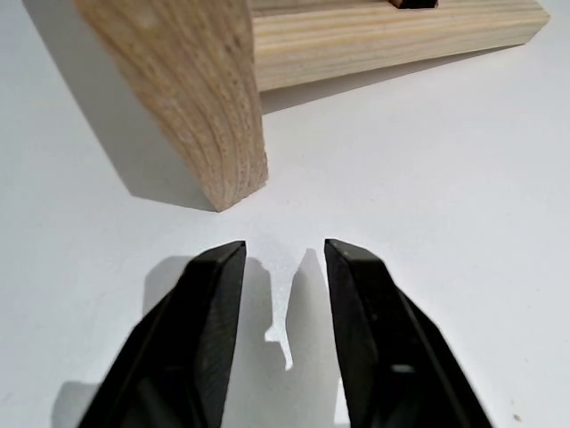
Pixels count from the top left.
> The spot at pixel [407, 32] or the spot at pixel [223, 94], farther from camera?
spot at pixel [407, 32]
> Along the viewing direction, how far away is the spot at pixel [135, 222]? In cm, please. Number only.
11.2
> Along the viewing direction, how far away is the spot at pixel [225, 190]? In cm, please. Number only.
10.9
